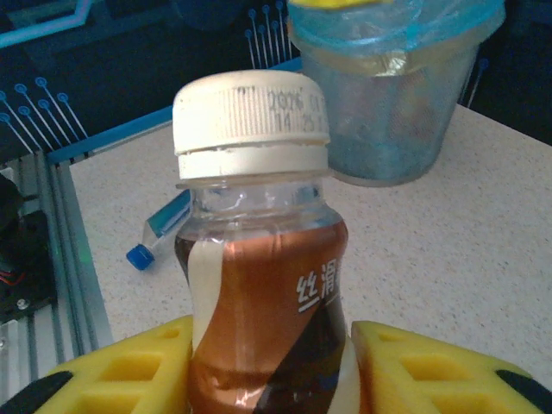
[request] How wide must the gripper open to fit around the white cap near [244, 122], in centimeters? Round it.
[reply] 2
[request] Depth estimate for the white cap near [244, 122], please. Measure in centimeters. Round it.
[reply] 6
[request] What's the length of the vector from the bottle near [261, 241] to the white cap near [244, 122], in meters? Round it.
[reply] 0.02
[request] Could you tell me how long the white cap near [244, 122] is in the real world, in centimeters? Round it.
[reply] 3
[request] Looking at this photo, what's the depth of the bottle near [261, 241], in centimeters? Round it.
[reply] 6
